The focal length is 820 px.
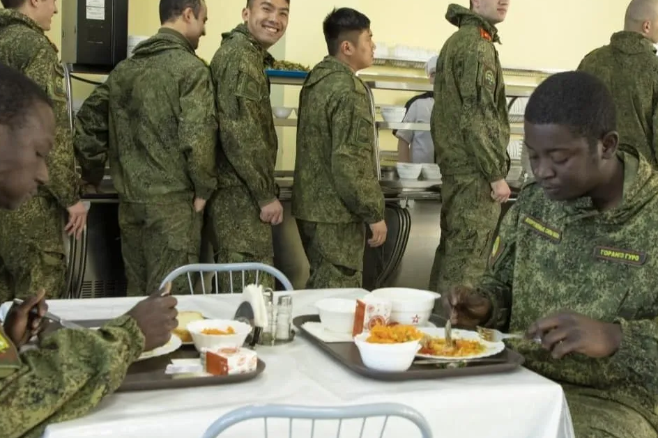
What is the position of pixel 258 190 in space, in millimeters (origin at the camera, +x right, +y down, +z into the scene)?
(-289, -117, 3337)

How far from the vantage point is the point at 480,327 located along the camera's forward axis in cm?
190

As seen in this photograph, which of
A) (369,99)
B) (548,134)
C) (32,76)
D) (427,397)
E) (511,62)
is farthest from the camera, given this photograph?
(511,62)

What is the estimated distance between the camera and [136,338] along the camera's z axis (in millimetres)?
1398

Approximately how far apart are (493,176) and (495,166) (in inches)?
1.9

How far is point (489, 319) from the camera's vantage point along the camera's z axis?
2.00m

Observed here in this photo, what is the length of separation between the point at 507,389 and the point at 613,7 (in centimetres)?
659

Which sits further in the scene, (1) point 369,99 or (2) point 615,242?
(1) point 369,99

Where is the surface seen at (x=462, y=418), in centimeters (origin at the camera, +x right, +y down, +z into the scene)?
(23, 35, 146)

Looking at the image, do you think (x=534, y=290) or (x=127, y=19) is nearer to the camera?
(x=534, y=290)

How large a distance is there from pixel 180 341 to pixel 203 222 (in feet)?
6.33

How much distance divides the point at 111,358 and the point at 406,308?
728 mm

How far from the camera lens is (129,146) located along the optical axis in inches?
131

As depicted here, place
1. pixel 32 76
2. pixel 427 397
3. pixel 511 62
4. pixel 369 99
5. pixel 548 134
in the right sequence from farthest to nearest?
pixel 511 62 > pixel 369 99 > pixel 32 76 > pixel 548 134 > pixel 427 397

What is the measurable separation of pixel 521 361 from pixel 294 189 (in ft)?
6.73

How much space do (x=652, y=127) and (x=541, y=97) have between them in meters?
2.33

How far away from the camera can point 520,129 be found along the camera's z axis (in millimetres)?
4900

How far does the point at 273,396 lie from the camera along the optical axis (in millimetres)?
1412

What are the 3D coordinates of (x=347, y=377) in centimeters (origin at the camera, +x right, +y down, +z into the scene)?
(3, 30, 154)

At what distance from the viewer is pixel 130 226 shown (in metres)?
3.40

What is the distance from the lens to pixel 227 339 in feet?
5.13

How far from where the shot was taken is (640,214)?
70.7 inches
